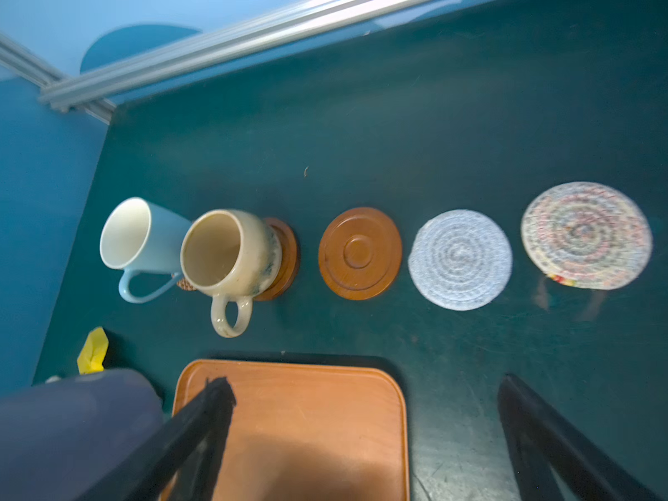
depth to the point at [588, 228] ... 10.3 inches
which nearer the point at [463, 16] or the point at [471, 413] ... the point at [471, 413]
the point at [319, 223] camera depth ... 15.4 inches
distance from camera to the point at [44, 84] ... 23.0 inches
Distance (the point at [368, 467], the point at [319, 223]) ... 10.5 inches
